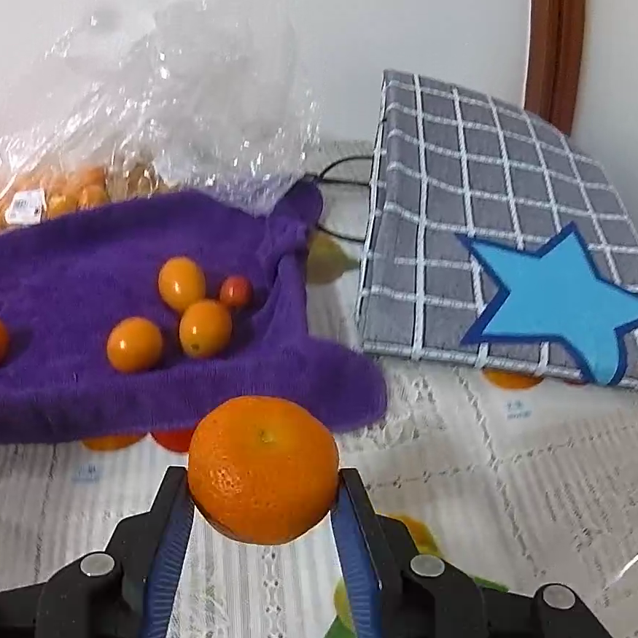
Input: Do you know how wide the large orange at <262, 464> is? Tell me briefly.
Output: Close to 1.5 inches.
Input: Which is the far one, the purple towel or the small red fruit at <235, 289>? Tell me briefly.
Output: Farther: the purple towel
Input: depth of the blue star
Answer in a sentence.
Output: It's about 9.9 inches away.
